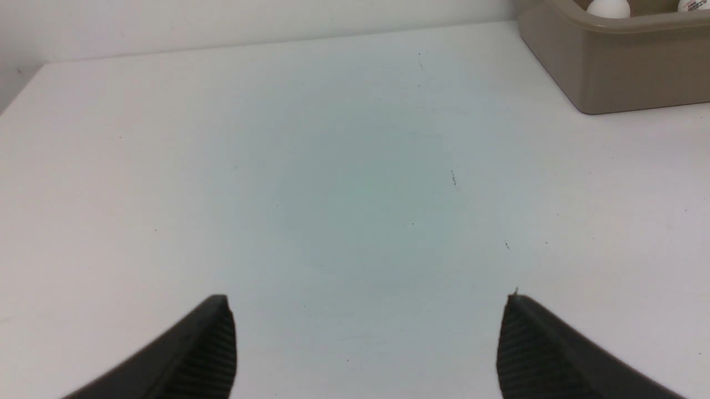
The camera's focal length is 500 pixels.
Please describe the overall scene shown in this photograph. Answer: The photograph looks down on a pale, mostly bare surface with a few small dark marks and scratches. Two dark gripper fingers extend into view from the bottom edge. In the upper right corner, a brown-grey container is partly visible, with whitish objects inside it.
Tell me which of pixel [476, 60] and the bin at [615, 71] sits nearer to the lens. Answer: The bin at [615, 71].
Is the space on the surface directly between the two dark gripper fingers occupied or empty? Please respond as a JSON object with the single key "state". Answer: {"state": "empty"}
quick check: pixel [238, 333] or pixel [582, 204] closer to cam? Answer: Pixel [238, 333].
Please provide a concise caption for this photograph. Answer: Gripper above a bare, pale surface
